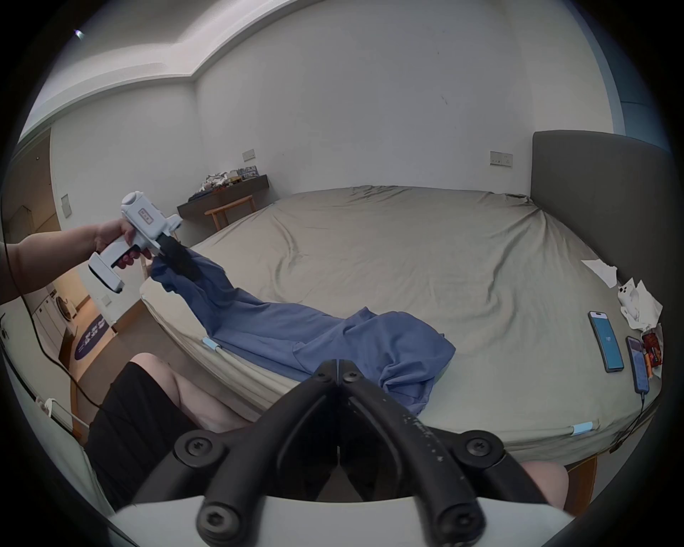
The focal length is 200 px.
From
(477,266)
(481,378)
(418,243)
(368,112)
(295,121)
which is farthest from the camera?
(295,121)

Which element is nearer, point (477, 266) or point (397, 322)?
point (397, 322)

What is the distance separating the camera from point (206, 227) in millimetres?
2075

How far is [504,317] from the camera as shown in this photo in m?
0.300

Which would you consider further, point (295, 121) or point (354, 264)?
point (295, 121)

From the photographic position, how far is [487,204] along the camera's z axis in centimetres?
88.7

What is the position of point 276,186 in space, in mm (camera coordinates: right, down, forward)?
(-642, -855, 1797)

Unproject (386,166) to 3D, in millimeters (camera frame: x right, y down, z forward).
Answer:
(330, -799, 1343)

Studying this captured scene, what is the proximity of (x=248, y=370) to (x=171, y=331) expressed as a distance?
0.403 m

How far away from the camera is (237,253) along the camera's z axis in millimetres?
751

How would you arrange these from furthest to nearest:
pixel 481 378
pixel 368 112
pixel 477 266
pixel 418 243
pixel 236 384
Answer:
pixel 368 112 → pixel 418 243 → pixel 477 266 → pixel 236 384 → pixel 481 378

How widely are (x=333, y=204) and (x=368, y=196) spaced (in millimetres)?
236

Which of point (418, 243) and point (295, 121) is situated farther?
point (295, 121)

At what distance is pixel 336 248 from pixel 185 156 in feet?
8.018

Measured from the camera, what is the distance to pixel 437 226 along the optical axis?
0.685 metres

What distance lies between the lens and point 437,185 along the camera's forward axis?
1.271 m

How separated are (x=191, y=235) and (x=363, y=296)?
2.395 metres

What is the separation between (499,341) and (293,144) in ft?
6.144

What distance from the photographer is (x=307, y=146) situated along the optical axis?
1463mm

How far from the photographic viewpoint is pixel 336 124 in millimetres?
1277

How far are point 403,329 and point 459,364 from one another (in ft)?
0.372

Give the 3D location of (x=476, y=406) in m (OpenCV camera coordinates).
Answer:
(0.179, 0.178, 0.193)

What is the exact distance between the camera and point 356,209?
0.980m
